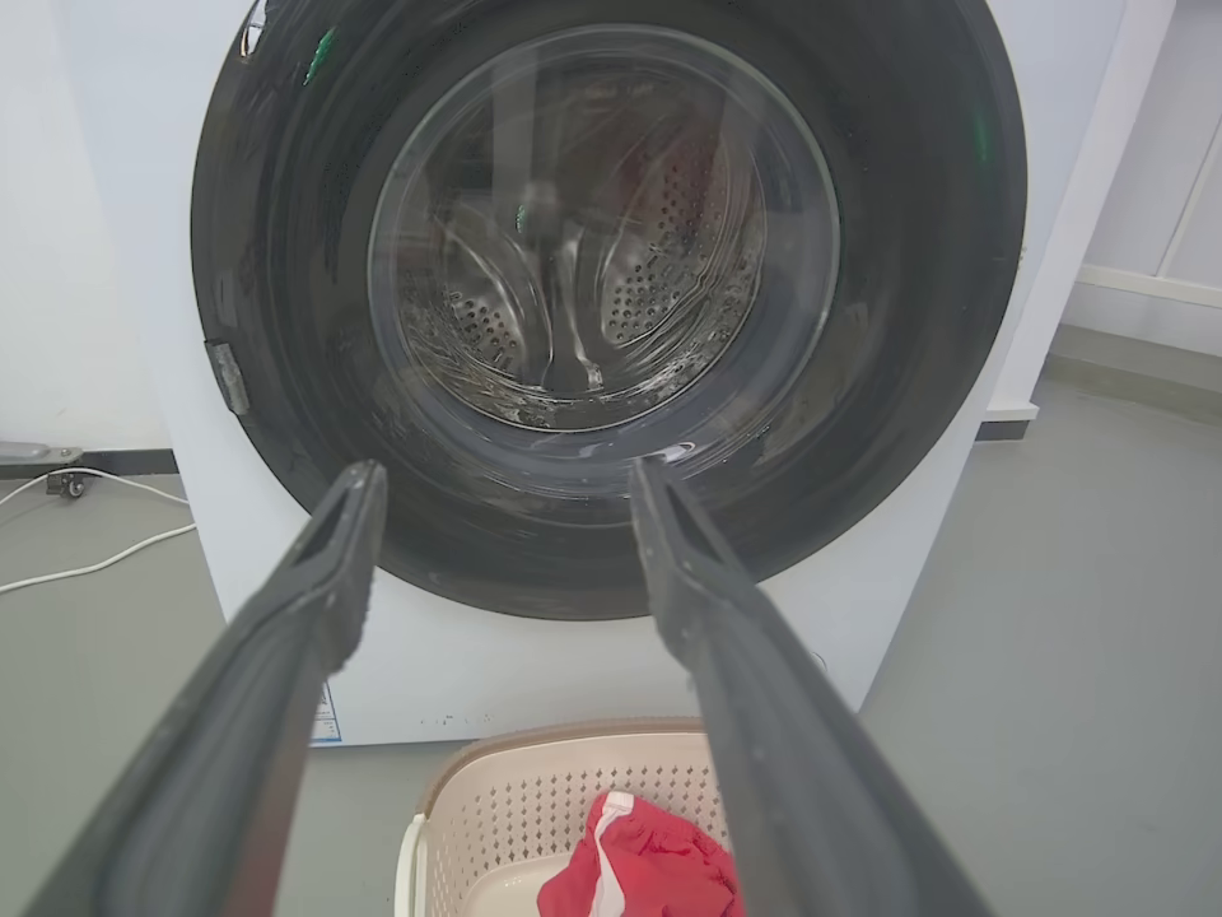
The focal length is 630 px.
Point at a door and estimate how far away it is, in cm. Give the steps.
Location: (933, 282)
Opposite edges: (200, 310), (1004, 310)
Size in the image = 1004 - 200 = 804 px
Actual size ~ 49.1 cm
Distance from the camera = focal length * actual size / size in the image = 630 * 49.1 / 804 = 38.5 cm
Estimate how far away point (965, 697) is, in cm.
70.3
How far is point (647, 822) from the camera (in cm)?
50.5
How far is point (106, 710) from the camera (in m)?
0.71
